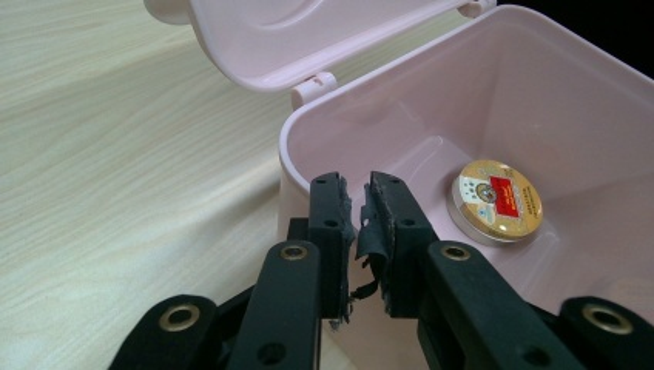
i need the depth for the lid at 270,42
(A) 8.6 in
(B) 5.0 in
(B) 5.0 in
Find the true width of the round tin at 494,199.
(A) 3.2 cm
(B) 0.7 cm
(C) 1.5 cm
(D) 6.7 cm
(D) 6.7 cm
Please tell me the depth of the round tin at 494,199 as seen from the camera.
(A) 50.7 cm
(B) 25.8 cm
(B) 25.8 cm
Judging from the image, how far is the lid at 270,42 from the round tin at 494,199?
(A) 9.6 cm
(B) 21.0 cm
(B) 21.0 cm
